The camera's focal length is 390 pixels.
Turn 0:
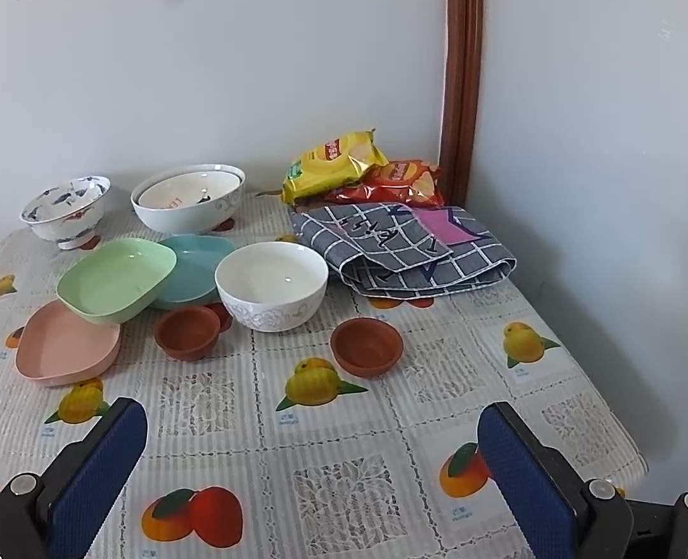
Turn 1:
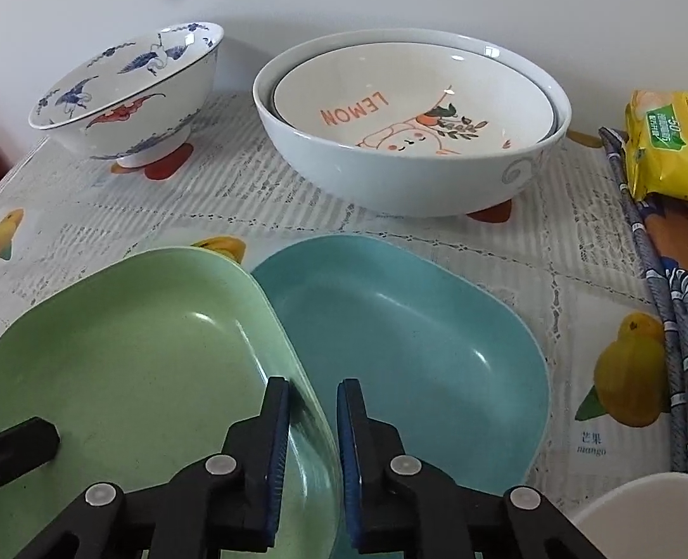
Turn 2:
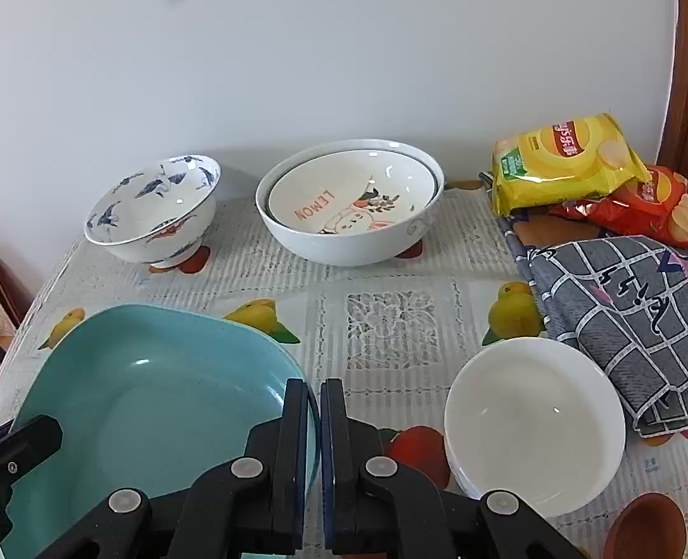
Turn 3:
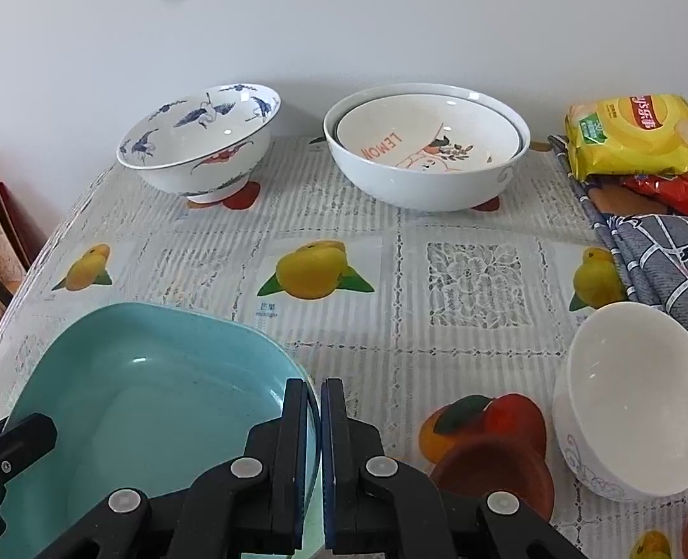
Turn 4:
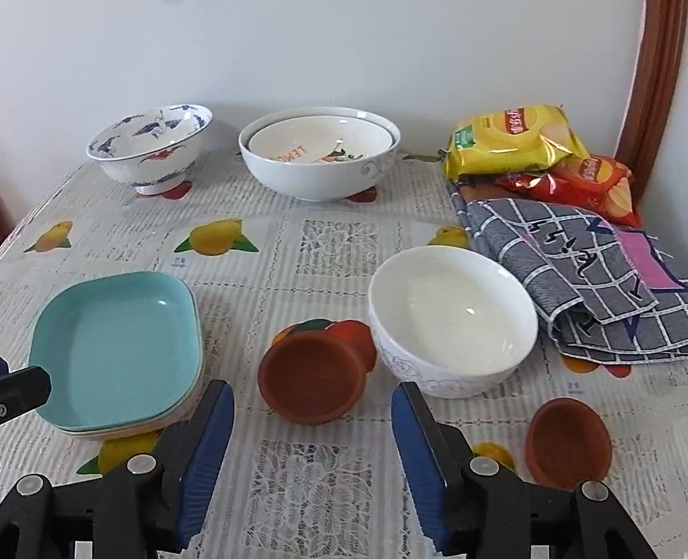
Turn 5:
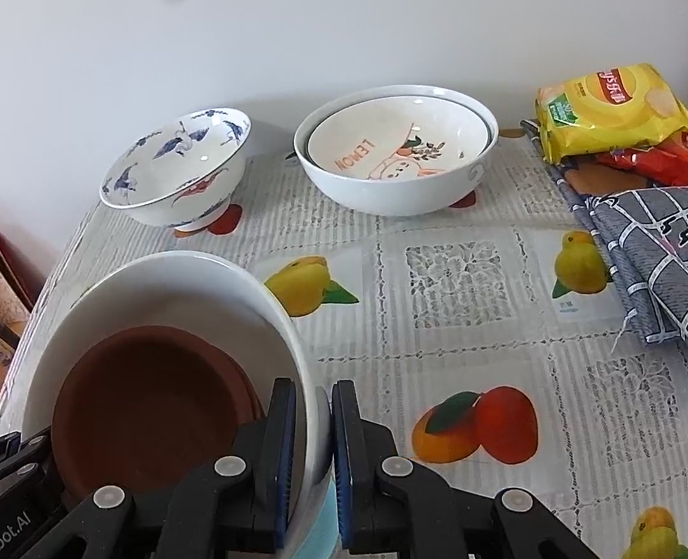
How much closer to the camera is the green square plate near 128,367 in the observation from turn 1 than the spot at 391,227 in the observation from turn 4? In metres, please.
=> 0.287
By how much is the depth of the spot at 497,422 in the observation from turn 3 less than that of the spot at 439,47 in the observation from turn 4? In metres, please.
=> 0.258
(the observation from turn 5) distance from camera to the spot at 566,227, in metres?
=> 0.319
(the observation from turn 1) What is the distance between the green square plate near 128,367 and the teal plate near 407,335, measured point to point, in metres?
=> 0.121
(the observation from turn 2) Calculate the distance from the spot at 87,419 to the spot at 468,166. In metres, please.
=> 0.513
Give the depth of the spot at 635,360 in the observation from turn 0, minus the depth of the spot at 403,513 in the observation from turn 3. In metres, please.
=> 0.366
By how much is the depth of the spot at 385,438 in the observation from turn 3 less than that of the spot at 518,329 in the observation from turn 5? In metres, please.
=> 0.047
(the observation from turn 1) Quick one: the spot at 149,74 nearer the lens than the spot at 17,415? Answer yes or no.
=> no
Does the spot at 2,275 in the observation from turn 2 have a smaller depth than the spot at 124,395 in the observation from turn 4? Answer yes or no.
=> no
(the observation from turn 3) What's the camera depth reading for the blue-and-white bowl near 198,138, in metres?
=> 0.437
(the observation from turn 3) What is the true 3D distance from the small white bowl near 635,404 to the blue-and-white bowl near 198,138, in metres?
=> 0.519
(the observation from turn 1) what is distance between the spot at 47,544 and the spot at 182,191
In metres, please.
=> 0.258
